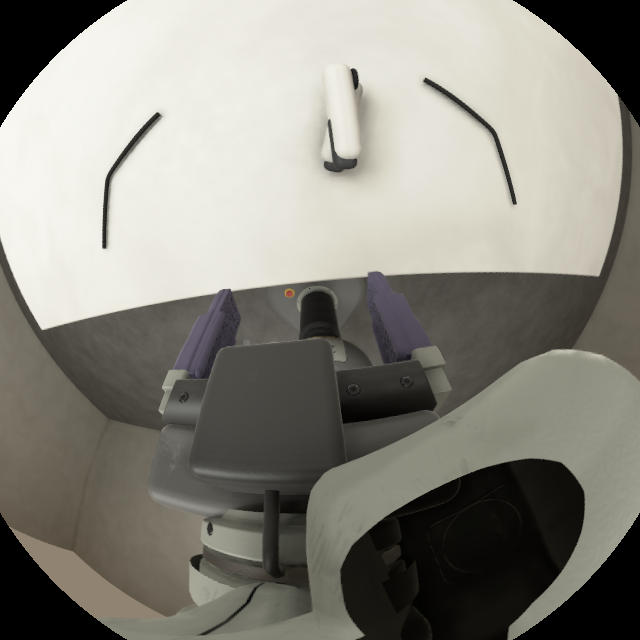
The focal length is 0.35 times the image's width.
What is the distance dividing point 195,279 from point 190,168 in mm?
243

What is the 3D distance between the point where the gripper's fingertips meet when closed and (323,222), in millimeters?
292

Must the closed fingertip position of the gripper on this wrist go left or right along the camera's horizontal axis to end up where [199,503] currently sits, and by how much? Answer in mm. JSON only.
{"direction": "left", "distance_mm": 18}

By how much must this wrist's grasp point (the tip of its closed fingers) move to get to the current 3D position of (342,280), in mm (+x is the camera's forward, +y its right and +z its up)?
(856, 117, 163)

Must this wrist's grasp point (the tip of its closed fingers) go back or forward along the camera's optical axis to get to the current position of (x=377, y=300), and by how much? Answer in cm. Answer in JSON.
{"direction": "back", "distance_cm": 3.4}

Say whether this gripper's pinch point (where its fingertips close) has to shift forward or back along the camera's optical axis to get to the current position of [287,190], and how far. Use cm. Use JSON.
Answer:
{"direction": "forward", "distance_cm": 19.7}

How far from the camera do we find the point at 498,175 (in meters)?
0.313

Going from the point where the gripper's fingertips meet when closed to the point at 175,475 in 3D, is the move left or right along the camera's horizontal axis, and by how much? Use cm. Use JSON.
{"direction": "left", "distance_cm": 2.9}

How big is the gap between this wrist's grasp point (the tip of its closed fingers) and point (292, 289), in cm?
88.7

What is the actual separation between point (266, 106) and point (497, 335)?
7.746ft

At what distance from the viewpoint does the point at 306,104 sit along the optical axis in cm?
25.5

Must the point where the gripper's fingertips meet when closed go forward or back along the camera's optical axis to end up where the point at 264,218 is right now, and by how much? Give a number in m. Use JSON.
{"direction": "forward", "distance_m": 0.227}

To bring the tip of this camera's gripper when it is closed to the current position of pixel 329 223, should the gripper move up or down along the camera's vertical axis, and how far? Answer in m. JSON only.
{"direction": "up", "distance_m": 0.165}

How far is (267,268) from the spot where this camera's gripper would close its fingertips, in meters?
0.319

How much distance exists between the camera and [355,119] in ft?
0.687

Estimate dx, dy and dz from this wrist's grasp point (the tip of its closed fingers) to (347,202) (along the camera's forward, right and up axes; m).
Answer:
(0.216, 0.065, 0.199)

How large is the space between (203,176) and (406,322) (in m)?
0.428

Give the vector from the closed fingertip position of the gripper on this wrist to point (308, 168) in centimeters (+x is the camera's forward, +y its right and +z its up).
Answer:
(17.4, -0.6, 24.7)

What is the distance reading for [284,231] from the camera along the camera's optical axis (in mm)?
403

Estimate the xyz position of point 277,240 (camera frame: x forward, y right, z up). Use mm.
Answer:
(413, -82, 154)
